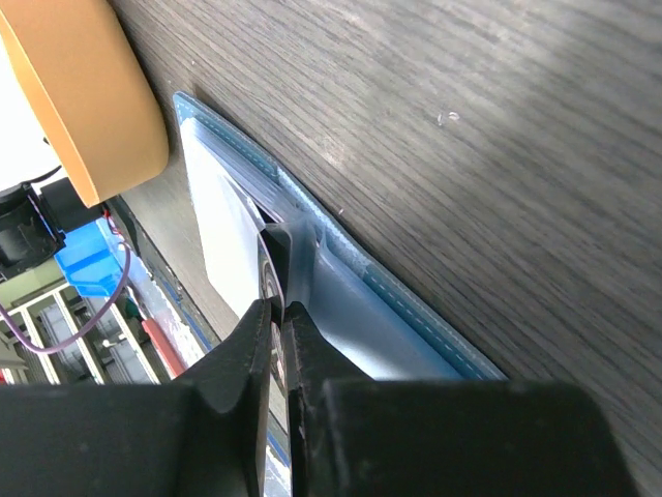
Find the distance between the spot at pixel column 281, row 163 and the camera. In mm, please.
Roughly 136 mm.

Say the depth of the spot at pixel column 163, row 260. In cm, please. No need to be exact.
Its depth is about 43 cm.

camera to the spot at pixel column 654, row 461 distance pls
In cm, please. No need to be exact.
I'd estimate 8 cm.

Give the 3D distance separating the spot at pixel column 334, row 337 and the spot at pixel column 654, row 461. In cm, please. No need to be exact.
Approximately 8 cm.

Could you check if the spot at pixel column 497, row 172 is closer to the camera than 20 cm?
yes

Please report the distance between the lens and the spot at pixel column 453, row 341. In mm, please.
Somewhere near 105 mm.

